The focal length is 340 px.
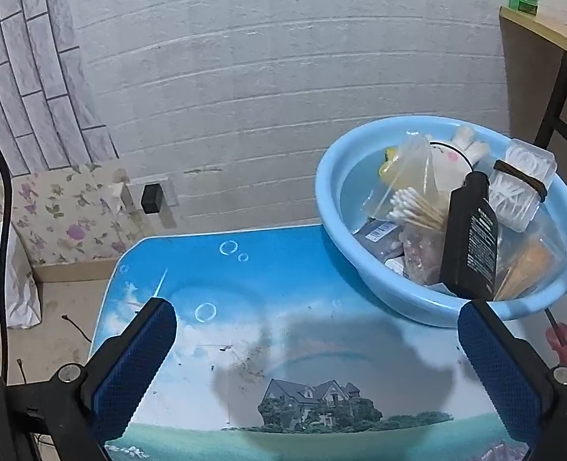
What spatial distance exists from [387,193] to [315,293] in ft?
0.380

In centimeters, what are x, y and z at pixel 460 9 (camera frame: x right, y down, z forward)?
(35.5, -45.1, 50.7)

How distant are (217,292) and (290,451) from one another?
0.167 metres

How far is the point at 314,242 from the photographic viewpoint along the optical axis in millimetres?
358

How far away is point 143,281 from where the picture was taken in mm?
343

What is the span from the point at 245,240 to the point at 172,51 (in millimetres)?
426

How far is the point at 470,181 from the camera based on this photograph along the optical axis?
258mm

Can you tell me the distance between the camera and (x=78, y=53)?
51.4cm

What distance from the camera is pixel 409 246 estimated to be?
0.841ft

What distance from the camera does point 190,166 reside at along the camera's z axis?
753mm

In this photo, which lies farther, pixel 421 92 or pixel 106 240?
pixel 106 240

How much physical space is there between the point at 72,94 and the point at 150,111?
0.192 m

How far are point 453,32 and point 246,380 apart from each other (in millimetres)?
718

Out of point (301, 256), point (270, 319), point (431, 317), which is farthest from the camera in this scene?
point (301, 256)

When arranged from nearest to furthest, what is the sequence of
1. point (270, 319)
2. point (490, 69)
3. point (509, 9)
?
point (270, 319), point (509, 9), point (490, 69)

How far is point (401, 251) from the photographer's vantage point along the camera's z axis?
0.263 metres

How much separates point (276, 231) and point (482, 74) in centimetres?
63.9

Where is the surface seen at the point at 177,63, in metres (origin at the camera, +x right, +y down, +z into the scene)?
(-0.211, -0.315, 0.570)

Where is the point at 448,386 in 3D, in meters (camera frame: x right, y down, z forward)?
(0.132, 0.132, 0.233)

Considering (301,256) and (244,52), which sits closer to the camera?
(301,256)

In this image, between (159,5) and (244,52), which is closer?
(159,5)

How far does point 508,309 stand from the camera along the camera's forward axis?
0.573 ft

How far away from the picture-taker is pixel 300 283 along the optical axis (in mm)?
325
